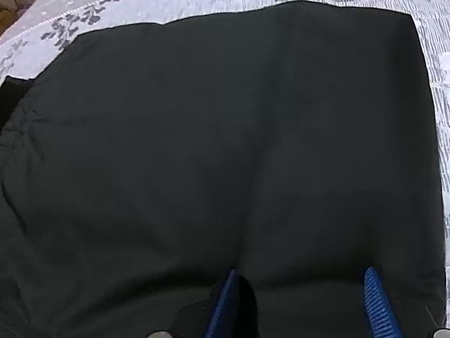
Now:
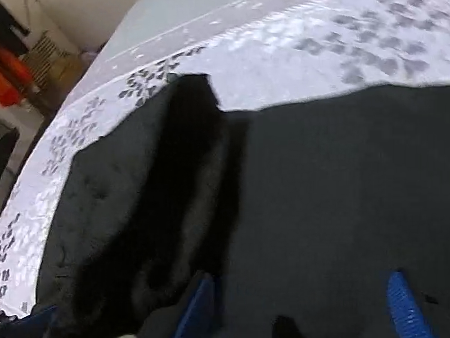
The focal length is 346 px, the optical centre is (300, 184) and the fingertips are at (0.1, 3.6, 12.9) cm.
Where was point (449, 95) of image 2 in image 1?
[372, 19]
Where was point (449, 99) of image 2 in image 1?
[372, 23]
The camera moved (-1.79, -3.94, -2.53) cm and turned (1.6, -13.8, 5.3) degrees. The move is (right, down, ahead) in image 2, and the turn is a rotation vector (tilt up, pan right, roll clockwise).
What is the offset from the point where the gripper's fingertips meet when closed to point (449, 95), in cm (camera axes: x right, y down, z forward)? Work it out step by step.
Same point in image 1: (372, 19)
Lens distortion: too large to triangulate
Depth ≈ 19.2 cm
Right of the camera ≈ 9.0 cm
Down from the camera ≈ -5.4 cm
From the fingertips = (right, down, depth) - fingertips = (9.0, -5.4, 19.2) - (0.1, 3.6, 12.9) = (8.9, -9.0, 6.3) cm
If I closed now, would that point be between the fingertips? no
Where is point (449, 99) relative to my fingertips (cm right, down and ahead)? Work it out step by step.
Same point in image 1: (372, 23)
Lens distortion: too large to triangulate
Depth ≈ 19.1 cm
Right of the camera ≈ 9.0 cm
Down from the camera ≈ -5.1 cm
From the fingertips = (right, down, depth) - fingertips = (9.0, -5.1, 19.1) - (0.1, 3.6, 12.9) = (8.9, -8.7, 6.2) cm
If I closed now, would that point be between the fingertips? no
